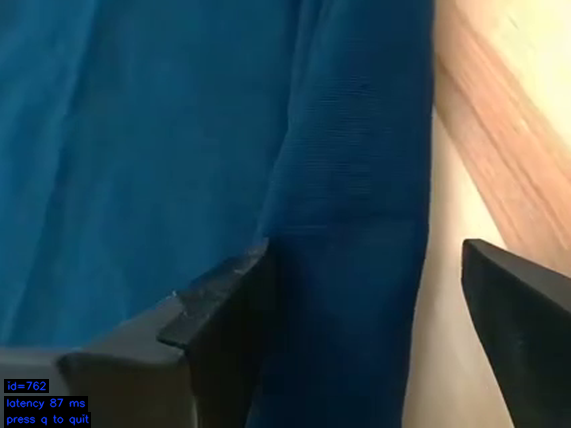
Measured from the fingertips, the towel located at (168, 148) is 10.6 cm away.
